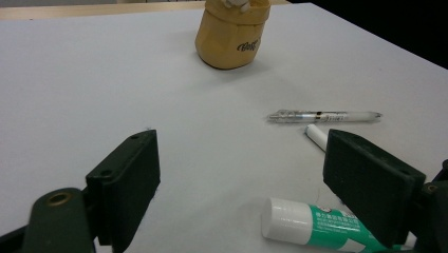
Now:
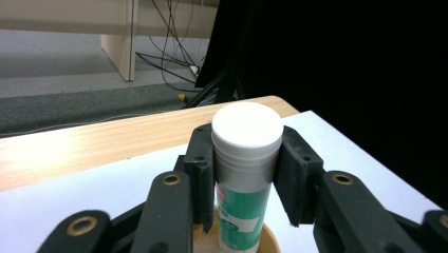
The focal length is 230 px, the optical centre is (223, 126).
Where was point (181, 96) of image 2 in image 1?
hidden
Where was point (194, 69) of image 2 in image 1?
hidden
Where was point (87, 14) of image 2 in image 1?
out of view
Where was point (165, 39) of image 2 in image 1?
out of view
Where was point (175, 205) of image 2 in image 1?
on the gripper
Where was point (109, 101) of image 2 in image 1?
hidden
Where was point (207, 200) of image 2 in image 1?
on the gripper
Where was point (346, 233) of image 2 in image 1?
on the gripper
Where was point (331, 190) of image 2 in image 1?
on the gripper
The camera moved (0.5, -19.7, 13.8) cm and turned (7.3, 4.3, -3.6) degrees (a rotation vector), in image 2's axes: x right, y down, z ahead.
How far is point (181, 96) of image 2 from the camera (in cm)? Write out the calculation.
Match in image 1: hidden, so can't triangulate
Estimated depth ≈ 163.6 cm
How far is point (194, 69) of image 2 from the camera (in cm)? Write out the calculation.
Match in image 1: hidden, so can't triangulate
Estimated depth ≈ 194.7 cm
